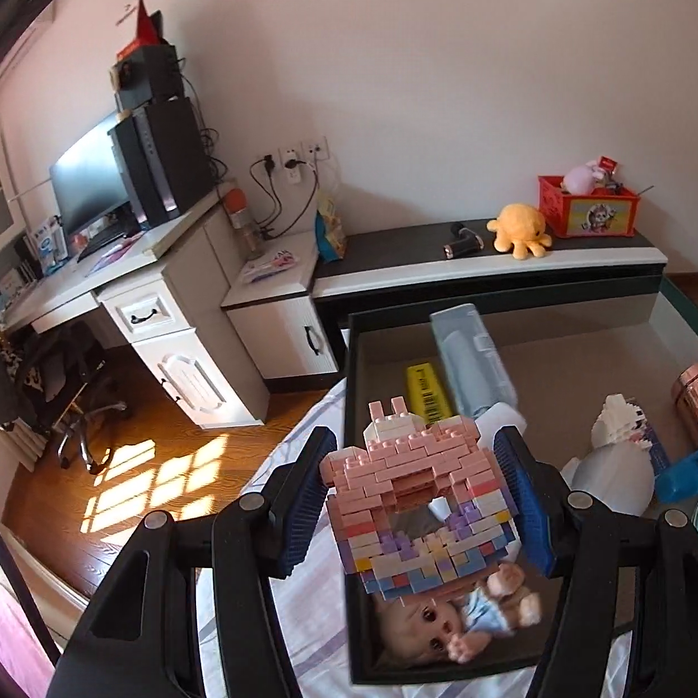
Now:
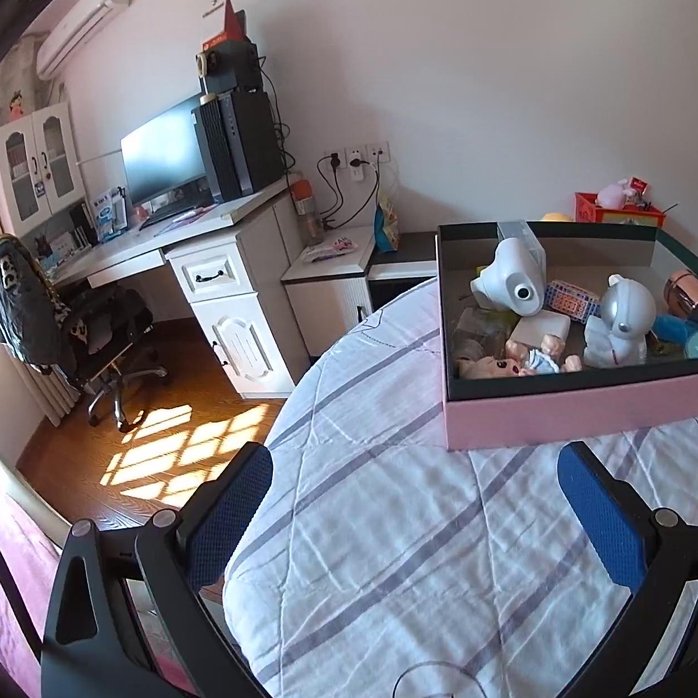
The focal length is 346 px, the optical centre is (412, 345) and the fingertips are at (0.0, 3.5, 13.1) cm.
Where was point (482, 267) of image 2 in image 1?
[415, 365]
